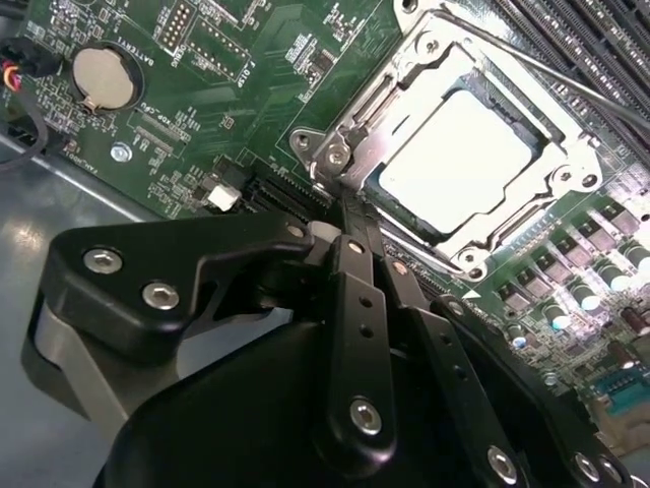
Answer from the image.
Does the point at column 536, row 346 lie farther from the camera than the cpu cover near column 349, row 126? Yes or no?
yes
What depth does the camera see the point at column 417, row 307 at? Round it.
~11 cm
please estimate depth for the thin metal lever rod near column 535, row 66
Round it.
~13 cm
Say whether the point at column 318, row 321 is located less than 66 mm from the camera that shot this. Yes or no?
no
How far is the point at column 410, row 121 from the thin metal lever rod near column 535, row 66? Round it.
~4 cm
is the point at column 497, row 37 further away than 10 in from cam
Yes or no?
no
